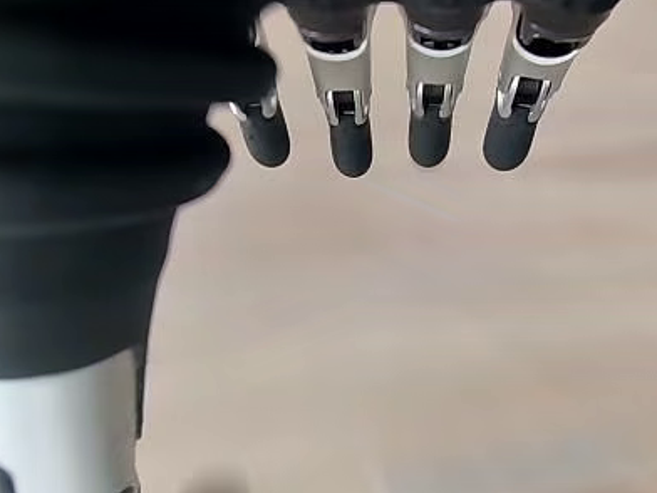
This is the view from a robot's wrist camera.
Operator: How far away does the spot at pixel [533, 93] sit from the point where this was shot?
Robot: 5.8 in
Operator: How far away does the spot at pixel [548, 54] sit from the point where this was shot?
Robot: 4.9 in
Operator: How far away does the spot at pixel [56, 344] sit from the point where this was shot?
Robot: 2.6 in
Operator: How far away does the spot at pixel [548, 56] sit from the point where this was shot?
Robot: 5.0 in
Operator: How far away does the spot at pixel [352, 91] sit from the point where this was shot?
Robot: 6.0 in
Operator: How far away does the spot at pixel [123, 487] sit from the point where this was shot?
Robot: 3.5 in
